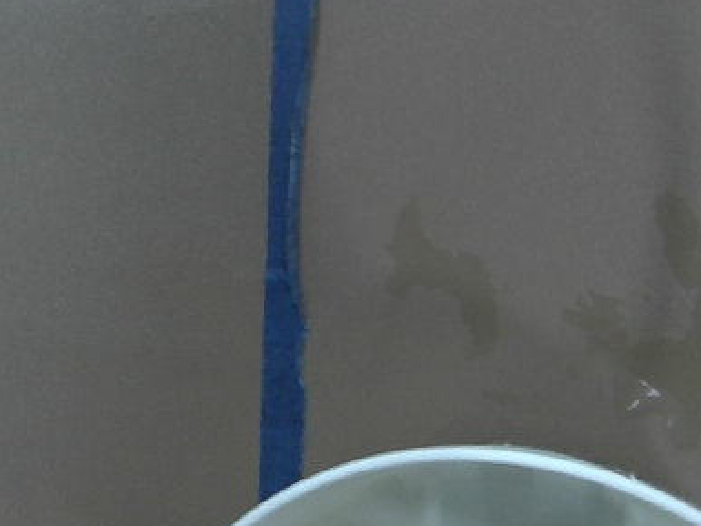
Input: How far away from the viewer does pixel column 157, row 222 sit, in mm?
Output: 185 millimetres
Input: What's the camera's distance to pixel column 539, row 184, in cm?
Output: 16.4 centimetres
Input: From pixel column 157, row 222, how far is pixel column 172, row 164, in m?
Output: 0.013 metres
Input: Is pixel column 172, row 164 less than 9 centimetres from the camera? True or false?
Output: False
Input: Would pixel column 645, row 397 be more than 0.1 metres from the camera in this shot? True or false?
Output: True
